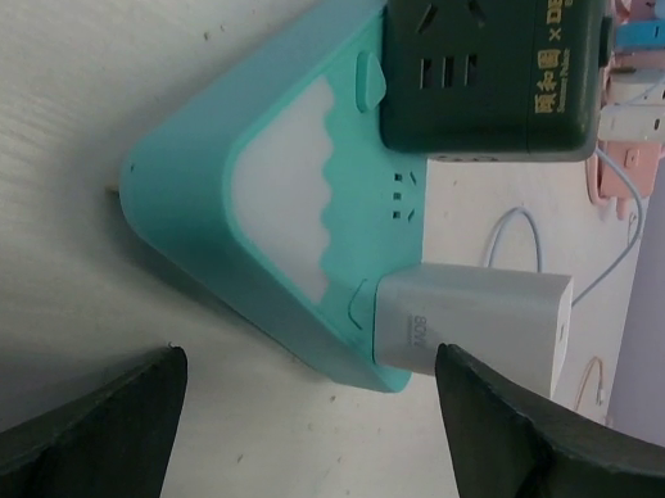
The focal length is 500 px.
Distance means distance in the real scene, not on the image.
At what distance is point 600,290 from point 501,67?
1.654 ft

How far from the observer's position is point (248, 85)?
0.399 feet

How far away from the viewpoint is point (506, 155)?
0.14 metres

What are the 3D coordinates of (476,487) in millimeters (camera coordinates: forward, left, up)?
(107, -32, -52)

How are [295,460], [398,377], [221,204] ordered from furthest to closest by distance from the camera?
1. [295,460]
2. [398,377]
3. [221,204]

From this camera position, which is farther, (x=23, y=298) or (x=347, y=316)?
(x=347, y=316)

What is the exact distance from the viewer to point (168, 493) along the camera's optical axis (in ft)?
0.50

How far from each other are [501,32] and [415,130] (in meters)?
0.03

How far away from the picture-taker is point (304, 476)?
201mm

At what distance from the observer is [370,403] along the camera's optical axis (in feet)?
0.76

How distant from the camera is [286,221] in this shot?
118 mm

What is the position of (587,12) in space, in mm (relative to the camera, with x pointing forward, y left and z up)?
(123, -62, 58)

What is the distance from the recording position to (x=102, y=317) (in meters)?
0.13

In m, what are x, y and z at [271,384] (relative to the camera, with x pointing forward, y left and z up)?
(0.182, 0.022, -0.050)

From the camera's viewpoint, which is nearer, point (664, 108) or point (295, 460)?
point (295, 460)

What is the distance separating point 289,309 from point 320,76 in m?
0.06

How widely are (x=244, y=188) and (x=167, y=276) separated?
5.5 centimetres

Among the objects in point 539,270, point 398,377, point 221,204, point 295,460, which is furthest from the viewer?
point 539,270

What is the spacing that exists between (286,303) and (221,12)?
91 millimetres

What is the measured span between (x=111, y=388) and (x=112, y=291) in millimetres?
34

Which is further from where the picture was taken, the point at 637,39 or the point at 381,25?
the point at 637,39

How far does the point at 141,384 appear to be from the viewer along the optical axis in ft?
0.37

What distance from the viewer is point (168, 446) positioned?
13.0 cm
